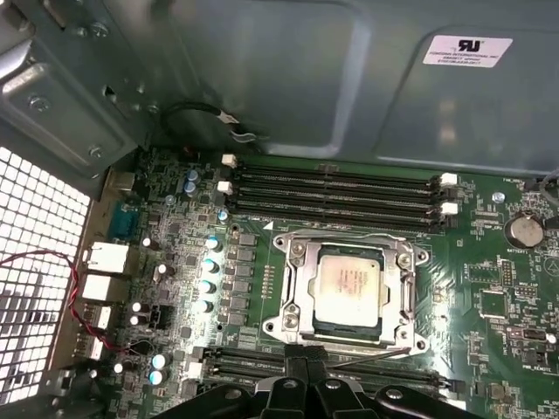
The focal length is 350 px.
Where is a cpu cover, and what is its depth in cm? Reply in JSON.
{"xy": [410, 301], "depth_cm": 21.5}
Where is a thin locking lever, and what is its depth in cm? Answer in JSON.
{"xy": [391, 354], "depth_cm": 21.0}
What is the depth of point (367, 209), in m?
0.24
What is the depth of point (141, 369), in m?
0.22
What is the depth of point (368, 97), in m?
0.18
